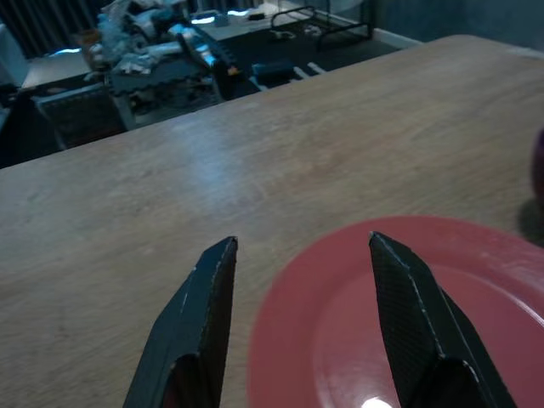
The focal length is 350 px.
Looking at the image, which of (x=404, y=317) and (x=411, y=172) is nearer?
(x=404, y=317)

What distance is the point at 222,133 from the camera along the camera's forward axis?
420 millimetres

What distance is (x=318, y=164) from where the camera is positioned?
34.8cm

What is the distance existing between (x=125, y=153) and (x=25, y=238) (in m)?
0.14

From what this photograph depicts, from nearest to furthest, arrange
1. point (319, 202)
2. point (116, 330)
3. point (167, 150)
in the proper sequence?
point (116, 330) → point (319, 202) → point (167, 150)

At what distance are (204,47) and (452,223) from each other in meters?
1.36

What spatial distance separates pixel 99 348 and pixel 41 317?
57 millimetres

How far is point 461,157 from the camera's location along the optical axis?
0.33 meters

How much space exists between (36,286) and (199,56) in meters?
1.29

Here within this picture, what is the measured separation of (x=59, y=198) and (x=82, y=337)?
0.18 m

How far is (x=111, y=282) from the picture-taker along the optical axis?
25.6cm

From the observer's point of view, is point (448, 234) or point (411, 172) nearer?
point (448, 234)

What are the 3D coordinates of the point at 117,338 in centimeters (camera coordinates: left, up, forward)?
(10.0, -8.5, 22.1)

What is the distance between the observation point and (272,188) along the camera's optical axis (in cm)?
32.6

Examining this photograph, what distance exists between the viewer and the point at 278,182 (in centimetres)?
33.2

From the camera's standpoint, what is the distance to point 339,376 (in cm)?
18.8

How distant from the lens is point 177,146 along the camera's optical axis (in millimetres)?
405

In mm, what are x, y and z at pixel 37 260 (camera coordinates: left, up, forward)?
(192, -45, 282)

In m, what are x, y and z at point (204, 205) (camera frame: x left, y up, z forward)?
(0.064, 0.000, 0.317)

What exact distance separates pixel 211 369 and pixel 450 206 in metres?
0.26

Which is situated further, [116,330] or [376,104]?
[376,104]

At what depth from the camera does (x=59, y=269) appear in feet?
0.89

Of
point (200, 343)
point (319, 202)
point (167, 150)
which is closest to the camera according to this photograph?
point (200, 343)
